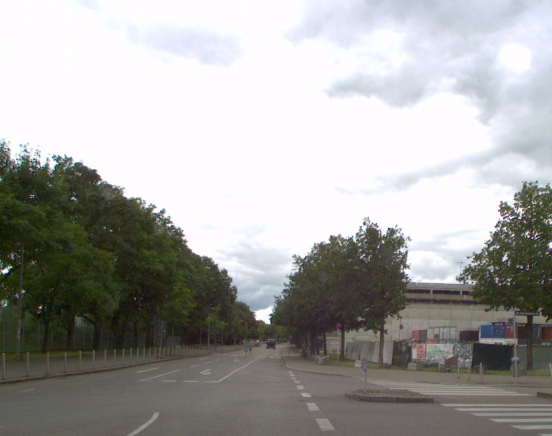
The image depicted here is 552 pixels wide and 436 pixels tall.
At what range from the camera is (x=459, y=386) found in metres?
19.2

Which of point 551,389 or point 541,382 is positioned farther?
point 541,382

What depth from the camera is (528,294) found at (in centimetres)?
2660

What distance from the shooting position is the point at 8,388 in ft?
53.0

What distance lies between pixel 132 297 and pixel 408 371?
32163 mm

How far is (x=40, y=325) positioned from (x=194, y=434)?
38.3 meters

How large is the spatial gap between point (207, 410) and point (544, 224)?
25.0 meters

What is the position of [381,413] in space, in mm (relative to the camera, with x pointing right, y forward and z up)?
(2342, 10482, -4212)

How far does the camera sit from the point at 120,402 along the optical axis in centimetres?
1292

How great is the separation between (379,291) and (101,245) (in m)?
23.2

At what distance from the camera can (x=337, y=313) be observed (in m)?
41.7

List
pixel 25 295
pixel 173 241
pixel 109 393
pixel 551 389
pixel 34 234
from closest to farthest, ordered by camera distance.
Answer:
pixel 109 393 < pixel 551 389 < pixel 34 234 < pixel 25 295 < pixel 173 241

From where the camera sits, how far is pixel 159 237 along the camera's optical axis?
160ft

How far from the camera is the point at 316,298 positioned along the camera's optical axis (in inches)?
1816

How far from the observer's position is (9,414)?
10.9 meters

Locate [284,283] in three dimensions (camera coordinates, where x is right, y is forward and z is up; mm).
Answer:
(1034, 53259, -6795)

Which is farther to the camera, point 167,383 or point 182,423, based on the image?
point 167,383

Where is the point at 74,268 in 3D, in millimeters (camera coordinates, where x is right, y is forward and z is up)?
(-13238, 35673, -3480)

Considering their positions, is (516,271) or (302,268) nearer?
(516,271)

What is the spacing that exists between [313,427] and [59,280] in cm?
3245

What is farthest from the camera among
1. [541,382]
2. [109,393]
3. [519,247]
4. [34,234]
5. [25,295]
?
[25,295]

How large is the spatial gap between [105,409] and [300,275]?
131ft

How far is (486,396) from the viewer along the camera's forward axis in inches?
590
